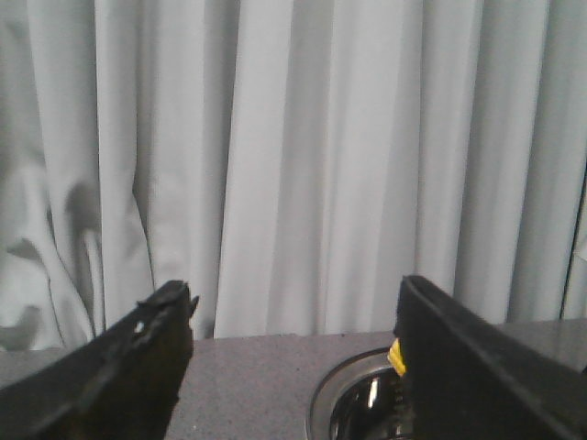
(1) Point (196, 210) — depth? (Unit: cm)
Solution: approx. 66.3 cm
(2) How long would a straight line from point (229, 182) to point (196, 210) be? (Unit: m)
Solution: approx. 0.063 m
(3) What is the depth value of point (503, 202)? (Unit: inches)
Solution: approx. 30.5 in
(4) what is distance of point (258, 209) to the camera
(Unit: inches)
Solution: approx. 26.5 in
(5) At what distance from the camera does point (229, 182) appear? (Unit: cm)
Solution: approx. 67.2 cm
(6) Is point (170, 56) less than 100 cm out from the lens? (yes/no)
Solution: yes
